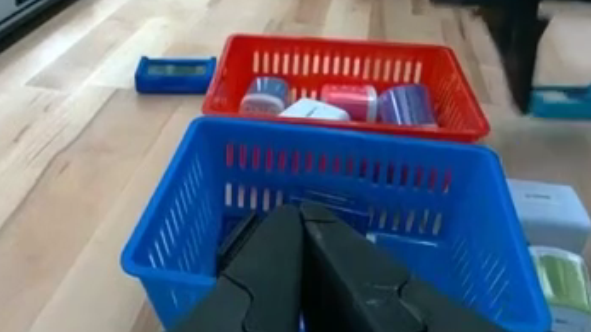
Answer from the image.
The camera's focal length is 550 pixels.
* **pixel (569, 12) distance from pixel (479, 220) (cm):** 44.6
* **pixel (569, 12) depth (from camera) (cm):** 61.1
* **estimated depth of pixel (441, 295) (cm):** 7.2
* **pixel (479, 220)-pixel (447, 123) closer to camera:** pixel (479, 220)
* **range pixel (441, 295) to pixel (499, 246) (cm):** 18.1
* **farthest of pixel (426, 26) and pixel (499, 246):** pixel (426, 26)
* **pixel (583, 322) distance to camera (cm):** 24.5
